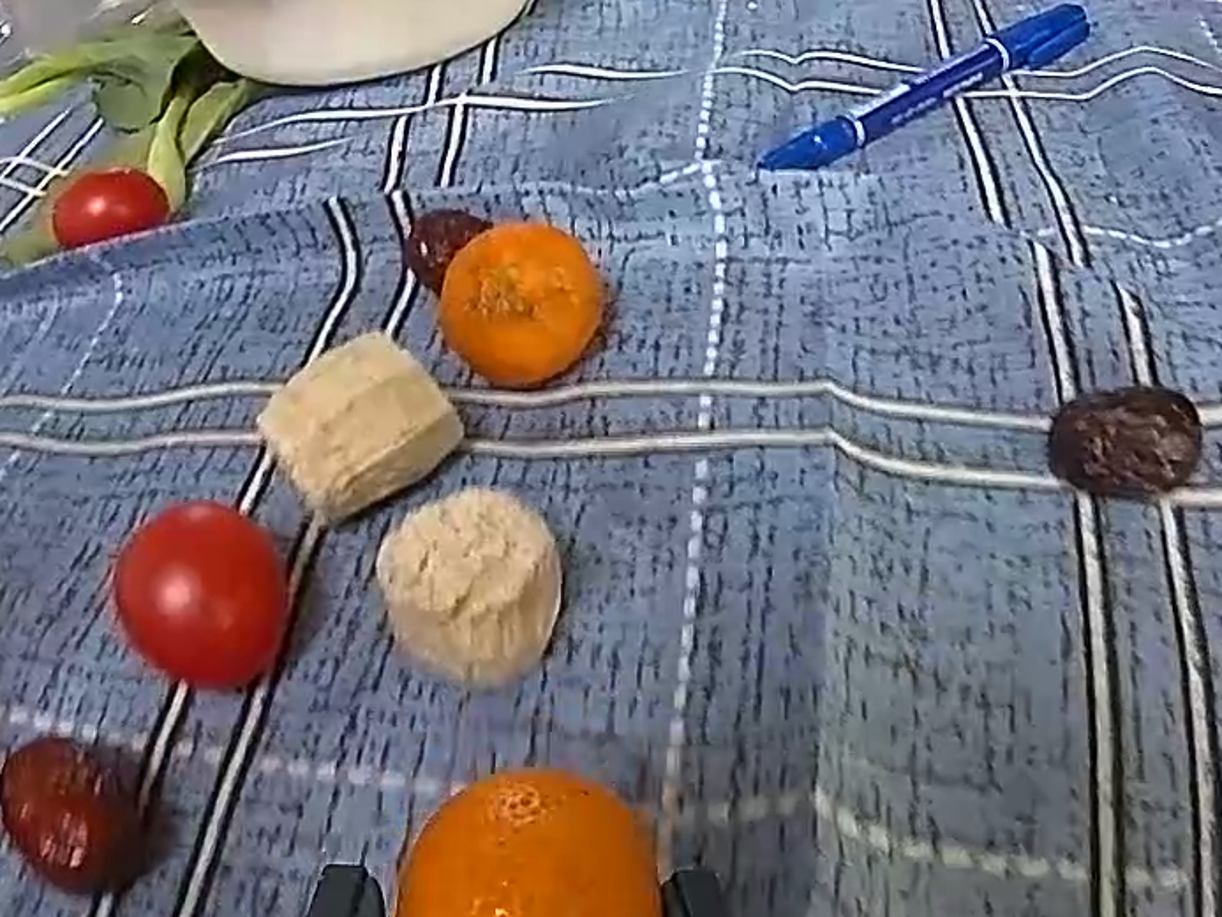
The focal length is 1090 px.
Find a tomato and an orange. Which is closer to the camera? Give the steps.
Tomato: at (194, 581), depth ≈ 17.0 cm
Orange: at (528, 891), depth ≈ 10.3 cm
Depths: 10.3 < 17.0
Closer to the camera: orange
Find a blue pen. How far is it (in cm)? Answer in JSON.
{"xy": [1037, 39], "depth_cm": 25.0}
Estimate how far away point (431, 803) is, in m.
0.161
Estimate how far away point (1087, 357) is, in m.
0.178
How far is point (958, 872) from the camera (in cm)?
13.5
